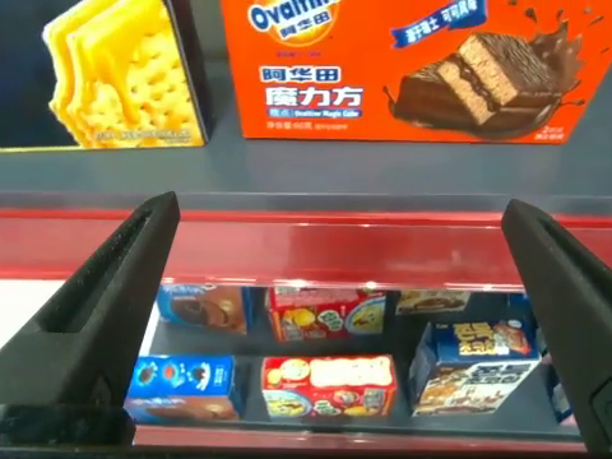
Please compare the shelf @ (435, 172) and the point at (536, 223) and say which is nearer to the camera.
point at (536, 223)
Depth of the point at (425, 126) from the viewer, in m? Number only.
0.206
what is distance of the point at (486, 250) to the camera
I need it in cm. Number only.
18.5
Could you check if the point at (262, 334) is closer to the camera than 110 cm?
yes
